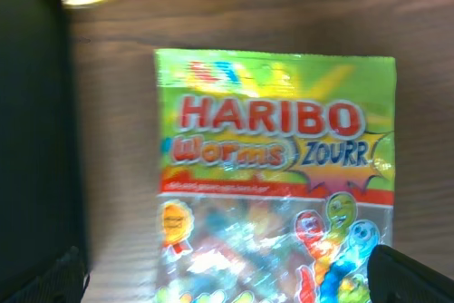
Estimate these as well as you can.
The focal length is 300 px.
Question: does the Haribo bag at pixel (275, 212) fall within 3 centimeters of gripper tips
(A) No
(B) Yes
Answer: (A)

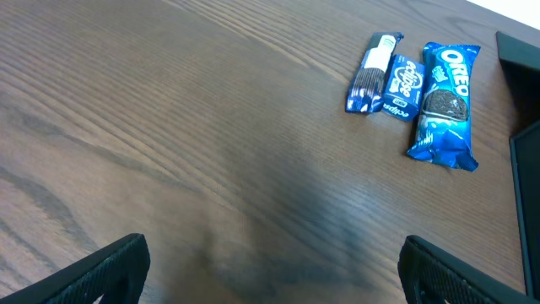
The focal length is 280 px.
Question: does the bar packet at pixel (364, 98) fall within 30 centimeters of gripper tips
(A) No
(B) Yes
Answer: (B)

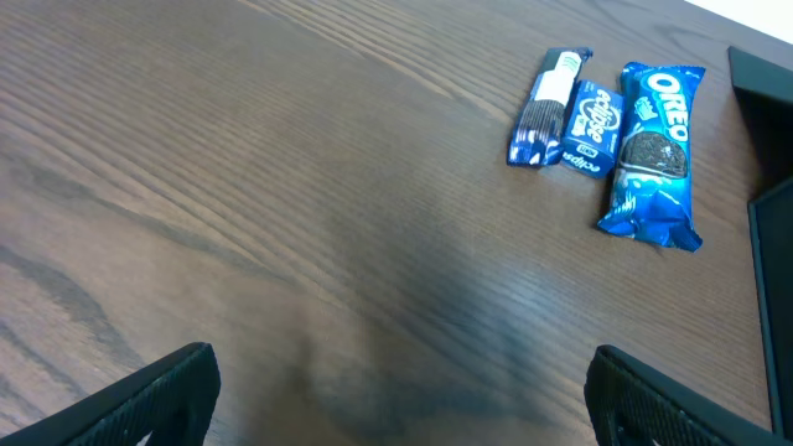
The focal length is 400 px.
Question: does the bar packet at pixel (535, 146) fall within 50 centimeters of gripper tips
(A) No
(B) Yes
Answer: (B)

